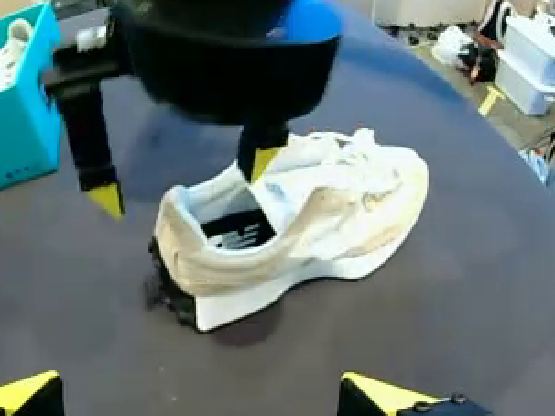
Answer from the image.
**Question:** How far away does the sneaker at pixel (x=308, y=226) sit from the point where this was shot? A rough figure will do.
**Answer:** About 29 cm

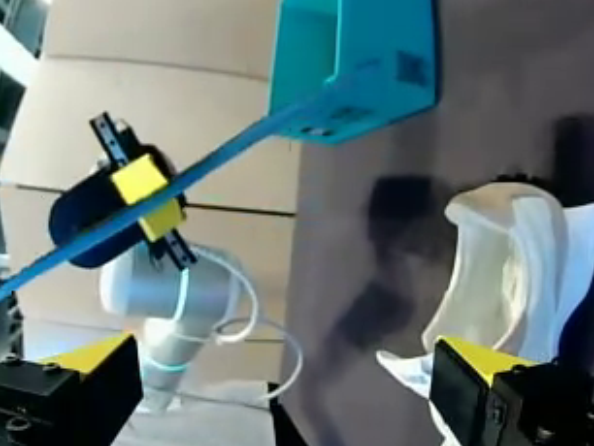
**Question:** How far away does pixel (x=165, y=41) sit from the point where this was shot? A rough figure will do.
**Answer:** About 179 cm

